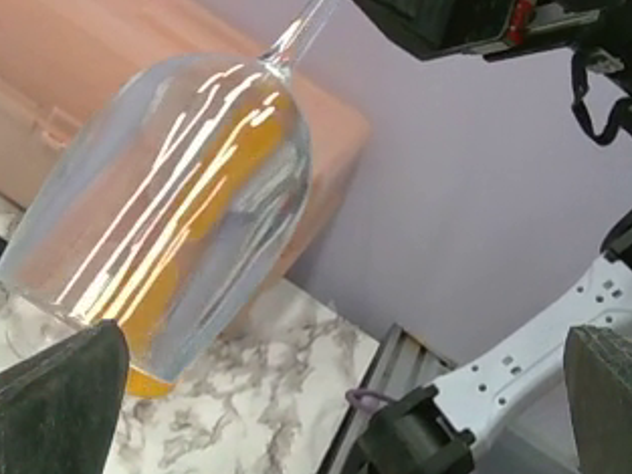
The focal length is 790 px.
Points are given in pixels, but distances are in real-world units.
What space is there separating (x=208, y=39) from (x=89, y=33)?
0.128 m

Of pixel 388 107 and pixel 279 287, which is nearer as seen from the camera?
pixel 388 107

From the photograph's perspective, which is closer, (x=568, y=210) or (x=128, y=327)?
(x=128, y=327)

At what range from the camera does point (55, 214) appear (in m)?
0.206

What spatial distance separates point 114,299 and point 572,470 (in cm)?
83.9

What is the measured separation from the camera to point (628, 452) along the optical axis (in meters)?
0.109

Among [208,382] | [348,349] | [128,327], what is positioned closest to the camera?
[128,327]

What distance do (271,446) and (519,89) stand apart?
43.1cm

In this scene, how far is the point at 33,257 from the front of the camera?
0.203 m

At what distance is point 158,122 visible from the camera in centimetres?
20.5

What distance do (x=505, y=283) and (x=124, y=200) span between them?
748 millimetres

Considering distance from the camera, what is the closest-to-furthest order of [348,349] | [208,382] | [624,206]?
[208,382]
[624,206]
[348,349]

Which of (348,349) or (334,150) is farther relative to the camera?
(348,349)

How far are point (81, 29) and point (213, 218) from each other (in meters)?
0.562

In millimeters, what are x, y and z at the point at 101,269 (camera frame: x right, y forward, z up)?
(-51, 193, -8)

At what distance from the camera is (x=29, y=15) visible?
0.709 m

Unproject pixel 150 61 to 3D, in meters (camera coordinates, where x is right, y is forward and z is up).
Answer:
(-0.144, 0.707, 0.153)

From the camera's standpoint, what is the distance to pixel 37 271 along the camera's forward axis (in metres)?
0.202

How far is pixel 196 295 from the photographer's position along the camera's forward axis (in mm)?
205

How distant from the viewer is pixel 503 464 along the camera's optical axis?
86.2 cm

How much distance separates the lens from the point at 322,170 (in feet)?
2.386

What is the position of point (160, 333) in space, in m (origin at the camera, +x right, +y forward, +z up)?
(-0.039, 0.202, -0.024)

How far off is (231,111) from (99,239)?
0.157ft
